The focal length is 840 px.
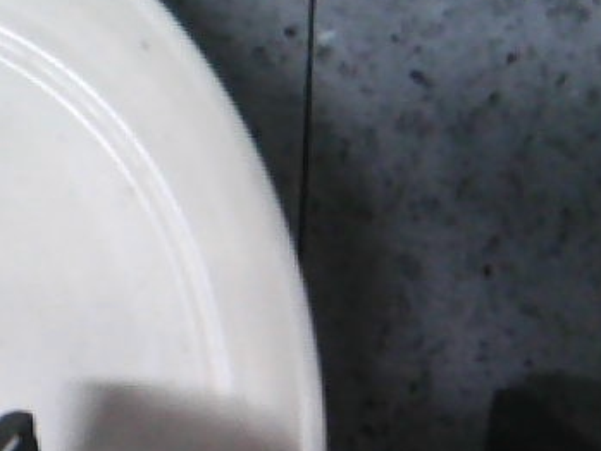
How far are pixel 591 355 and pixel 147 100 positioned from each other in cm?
7.2

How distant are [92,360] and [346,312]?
0.04 m

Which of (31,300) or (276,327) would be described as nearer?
(276,327)

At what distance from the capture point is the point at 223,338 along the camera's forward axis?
0.379ft

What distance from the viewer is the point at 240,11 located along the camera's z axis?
0.467ft

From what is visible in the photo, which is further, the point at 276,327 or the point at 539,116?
the point at 539,116

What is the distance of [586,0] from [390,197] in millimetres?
42

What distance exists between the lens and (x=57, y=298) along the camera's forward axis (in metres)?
0.13

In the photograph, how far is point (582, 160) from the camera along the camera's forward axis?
0.411 ft

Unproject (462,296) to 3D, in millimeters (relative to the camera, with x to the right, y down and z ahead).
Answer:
(24, 10, 124)

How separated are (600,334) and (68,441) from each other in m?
0.08

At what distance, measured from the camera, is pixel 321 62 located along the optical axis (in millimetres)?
137

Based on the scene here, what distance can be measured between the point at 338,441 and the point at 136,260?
4.0 centimetres

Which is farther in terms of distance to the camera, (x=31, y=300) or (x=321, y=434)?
(x=31, y=300)

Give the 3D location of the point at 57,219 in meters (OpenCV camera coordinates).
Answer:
(-0.039, -0.001, 0.133)

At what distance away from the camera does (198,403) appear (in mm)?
118

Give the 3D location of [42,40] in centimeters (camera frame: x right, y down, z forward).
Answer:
(-4.0, -2.9, 13.1)

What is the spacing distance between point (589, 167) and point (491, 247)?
1.8 centimetres

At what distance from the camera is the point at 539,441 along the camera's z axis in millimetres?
99

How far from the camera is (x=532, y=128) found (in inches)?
5.03

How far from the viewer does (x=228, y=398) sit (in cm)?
11.5
